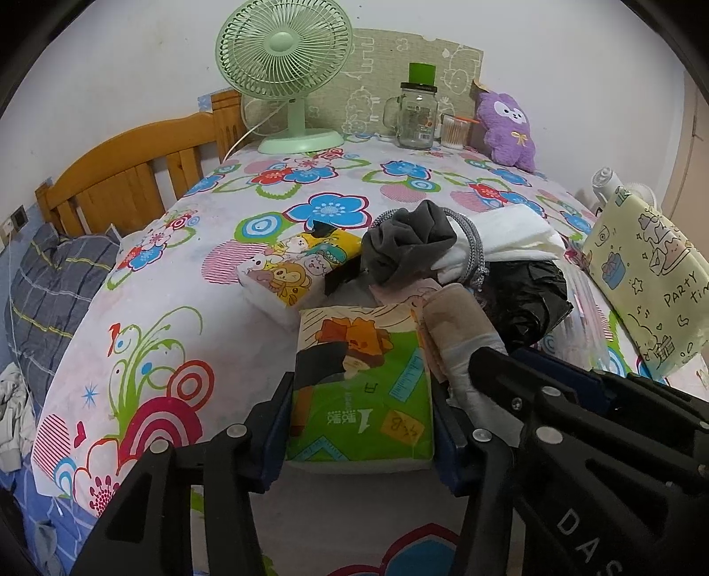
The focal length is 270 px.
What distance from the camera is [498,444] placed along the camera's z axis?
6.7cm

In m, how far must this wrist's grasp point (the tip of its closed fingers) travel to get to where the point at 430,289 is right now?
0.07

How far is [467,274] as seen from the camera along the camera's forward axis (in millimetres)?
148

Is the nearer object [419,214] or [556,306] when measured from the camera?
[556,306]

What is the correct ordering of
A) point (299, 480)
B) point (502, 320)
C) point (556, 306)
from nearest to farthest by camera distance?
point (299, 480)
point (556, 306)
point (502, 320)

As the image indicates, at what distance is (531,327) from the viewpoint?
0.12 metres

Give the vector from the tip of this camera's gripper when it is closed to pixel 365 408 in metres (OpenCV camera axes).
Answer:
(0.003, 0.000, -0.039)

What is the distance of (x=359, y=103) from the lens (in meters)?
0.50

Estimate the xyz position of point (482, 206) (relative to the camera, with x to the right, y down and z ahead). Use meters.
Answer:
(0.149, -0.123, 0.284)

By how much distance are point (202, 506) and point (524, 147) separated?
714mm

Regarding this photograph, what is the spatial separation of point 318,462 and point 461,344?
0.267 feet

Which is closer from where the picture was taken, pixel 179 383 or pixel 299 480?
pixel 299 480

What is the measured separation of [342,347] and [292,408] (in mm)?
31

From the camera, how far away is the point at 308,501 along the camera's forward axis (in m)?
0.09

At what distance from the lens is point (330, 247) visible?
16.5 centimetres

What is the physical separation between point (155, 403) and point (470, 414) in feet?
0.52

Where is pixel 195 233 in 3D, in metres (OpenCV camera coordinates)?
(-0.160, -0.075, 0.228)

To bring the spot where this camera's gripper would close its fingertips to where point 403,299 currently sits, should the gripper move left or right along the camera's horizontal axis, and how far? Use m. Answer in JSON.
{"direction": "right", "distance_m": 0.027}

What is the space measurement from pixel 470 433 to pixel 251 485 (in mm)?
68

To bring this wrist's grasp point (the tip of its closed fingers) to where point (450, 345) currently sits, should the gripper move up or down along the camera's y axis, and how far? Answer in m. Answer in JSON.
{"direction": "up", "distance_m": 0.018}

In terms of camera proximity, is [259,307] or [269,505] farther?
[259,307]

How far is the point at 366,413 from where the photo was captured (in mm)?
90

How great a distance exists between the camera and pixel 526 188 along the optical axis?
1.202 feet

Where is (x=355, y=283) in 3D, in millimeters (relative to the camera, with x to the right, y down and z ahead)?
(-2, -18, 180)

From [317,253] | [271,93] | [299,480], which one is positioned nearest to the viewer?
[299,480]

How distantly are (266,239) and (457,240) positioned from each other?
0.15 metres

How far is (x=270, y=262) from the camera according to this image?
0.16 metres
